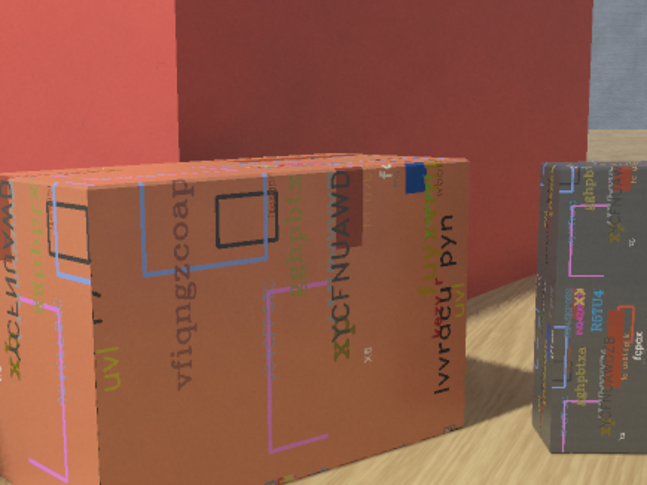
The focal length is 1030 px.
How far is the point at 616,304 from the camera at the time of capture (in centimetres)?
29.6

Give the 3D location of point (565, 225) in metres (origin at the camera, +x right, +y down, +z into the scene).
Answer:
(0.067, -0.005, 0.293)

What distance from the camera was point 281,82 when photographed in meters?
0.38

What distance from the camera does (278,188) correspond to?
26.5 cm

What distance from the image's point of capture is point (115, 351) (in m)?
0.24

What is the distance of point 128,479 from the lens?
242 mm

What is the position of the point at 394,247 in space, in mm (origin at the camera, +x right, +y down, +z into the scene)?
(20, 2, 296)

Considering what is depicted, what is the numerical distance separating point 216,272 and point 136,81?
0.368ft

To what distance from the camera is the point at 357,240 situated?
28.6 centimetres

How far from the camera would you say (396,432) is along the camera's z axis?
30.4cm

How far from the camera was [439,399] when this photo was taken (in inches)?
12.44

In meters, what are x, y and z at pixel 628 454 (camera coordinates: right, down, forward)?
(0.088, 0.061, 0.303)

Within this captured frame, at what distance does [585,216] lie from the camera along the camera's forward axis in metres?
0.29
